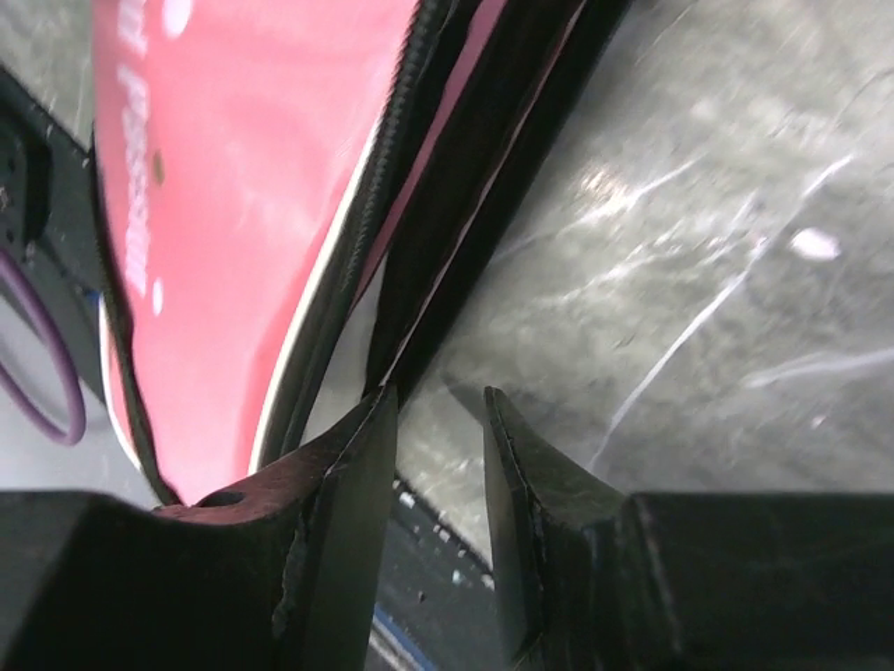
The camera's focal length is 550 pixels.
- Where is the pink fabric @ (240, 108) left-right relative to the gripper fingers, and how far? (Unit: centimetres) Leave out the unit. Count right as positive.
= -3.9
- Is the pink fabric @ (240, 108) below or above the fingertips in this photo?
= above
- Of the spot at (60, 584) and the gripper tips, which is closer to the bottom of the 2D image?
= the spot at (60, 584)
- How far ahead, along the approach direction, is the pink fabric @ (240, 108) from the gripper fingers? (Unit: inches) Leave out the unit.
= 1.0
